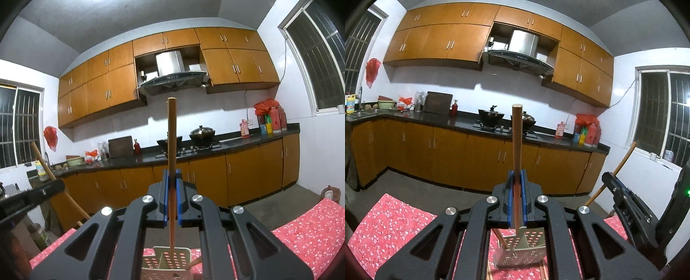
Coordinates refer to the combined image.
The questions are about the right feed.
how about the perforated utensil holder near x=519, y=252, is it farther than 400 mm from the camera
No.
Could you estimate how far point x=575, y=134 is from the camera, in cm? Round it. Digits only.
196
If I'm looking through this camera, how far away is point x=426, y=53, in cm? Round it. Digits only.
108
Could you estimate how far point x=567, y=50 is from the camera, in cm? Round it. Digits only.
140
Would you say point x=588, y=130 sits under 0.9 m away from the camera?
No.
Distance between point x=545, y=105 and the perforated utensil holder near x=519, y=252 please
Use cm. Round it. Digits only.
191
